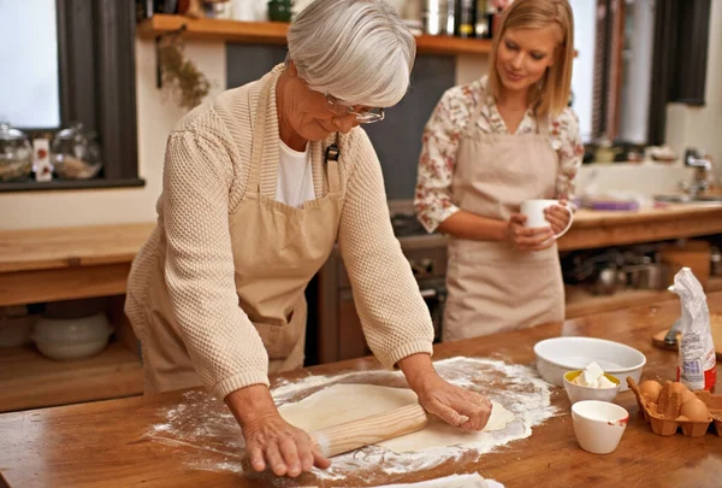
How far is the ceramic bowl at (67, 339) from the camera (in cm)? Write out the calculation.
Edge pixels: (31, 338), (112, 331)
True size ≈ 28.3 cm
Apparent size = √((112 − 31)² + (338 − 331)²) = 81 px
Focal length ≈ 780 px
Depth = focal length × true size / apparent size = 780 × 28.3 / 81 = 272.5 cm
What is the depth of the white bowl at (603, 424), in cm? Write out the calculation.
Edge pixels: (571, 415), (629, 415)
True size ≈ 9.2 cm
Apparent size = 629 − 571 = 58 px
Depth = focal length × true size / apparent size = 780 × 9.2 / 58 = 123.7 cm
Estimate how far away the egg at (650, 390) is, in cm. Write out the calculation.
Edge pixels: (639, 388), (662, 388)
True size ≈ 4.2 cm
Apparent size = 662 − 639 = 23 px
Depth = focal length × true size / apparent size = 780 × 4.2 / 23 = 142.4 cm
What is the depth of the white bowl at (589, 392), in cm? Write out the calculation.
Edge pixels: (563, 387), (619, 383)
True size ≈ 10.2 cm
Apparent size = √((619 − 563)² + (387 − 383)²) = 56 px
Depth = focal length × true size / apparent size = 780 × 10.2 / 56 = 142.1 cm
